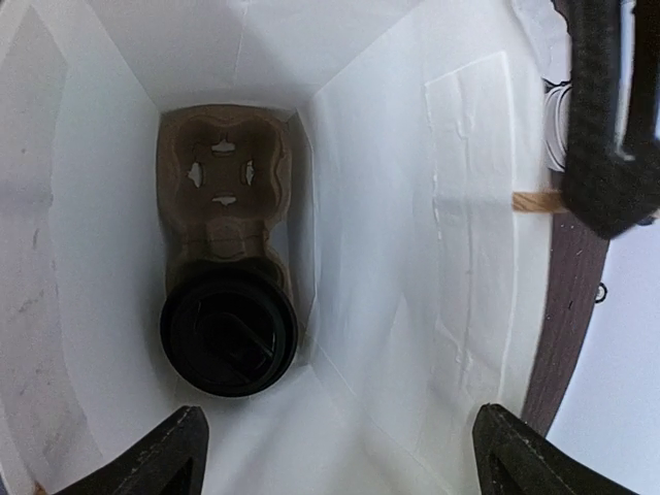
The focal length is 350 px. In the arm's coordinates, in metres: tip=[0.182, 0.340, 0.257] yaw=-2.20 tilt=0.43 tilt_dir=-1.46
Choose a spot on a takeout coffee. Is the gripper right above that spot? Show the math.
Takeout coffee: at (229, 334)
Spot straight below the gripper: (275, 313)
Offset right in the picture ≈ -0.028 m
Offset up in the picture ≈ -0.012 m
Picture right, in the arm's axes = (cos(yaw), sin(yaw)) = (cos(-2.20), sin(-2.20)) = (-0.589, -0.808)
Picture up, in the arm's axes = (-sin(yaw), cos(yaw)) = (0.808, -0.589)
Move = offset right * picture right + offset up * picture up = -0.028 * (-0.589, -0.808) + (-0.012) * (0.808, -0.589) = (0.007, 0.030) m
New position = tip + move = (0.182, 0.340) + (0.007, 0.030) = (0.189, 0.370) m
Length of the move = sqrt(0.007^2 + 0.030^2) = 0.031 m
Lined up (within 0.02 m)? 0.031 >= 0.02, so no
